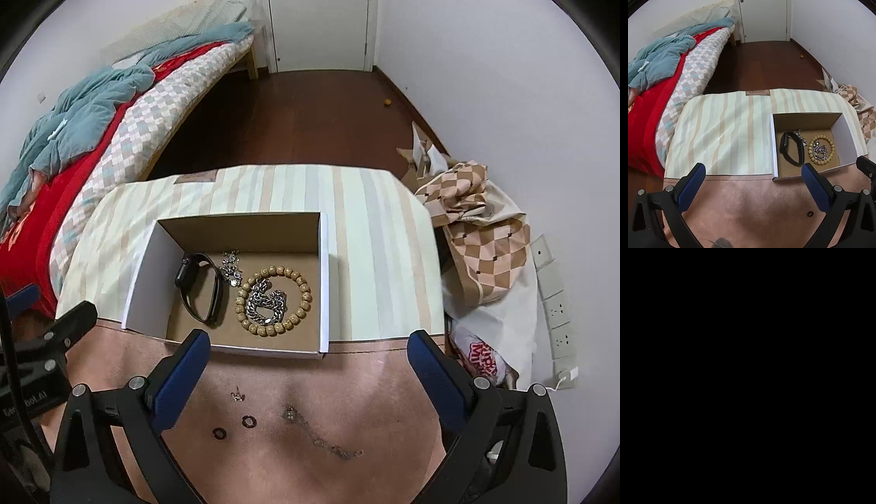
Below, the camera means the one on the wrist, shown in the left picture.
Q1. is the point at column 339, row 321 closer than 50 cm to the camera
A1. yes

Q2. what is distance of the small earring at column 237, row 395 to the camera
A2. 19.8 cm

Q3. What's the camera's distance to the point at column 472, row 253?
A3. 52.3 cm

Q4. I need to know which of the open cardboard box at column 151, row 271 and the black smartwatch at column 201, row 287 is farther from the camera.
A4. the black smartwatch

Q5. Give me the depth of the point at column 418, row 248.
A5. 25.7 cm

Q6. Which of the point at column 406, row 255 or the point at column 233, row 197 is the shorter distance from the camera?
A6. the point at column 406, row 255

